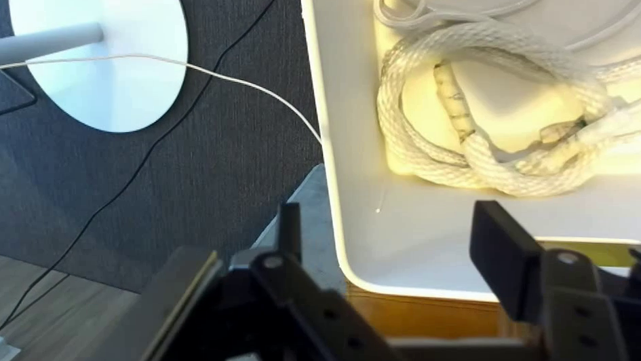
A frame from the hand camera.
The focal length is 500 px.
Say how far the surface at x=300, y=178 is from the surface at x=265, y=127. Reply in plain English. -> I get 16 cm.
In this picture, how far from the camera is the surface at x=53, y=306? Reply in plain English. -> 159 cm from the camera.
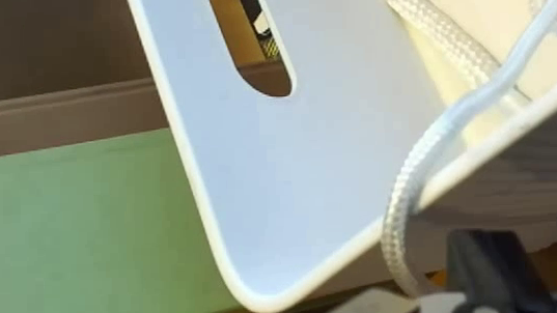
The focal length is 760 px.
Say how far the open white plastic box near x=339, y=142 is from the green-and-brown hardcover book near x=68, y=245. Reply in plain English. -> I get 14 cm.
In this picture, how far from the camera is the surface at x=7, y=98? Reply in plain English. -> 43 cm from the camera.
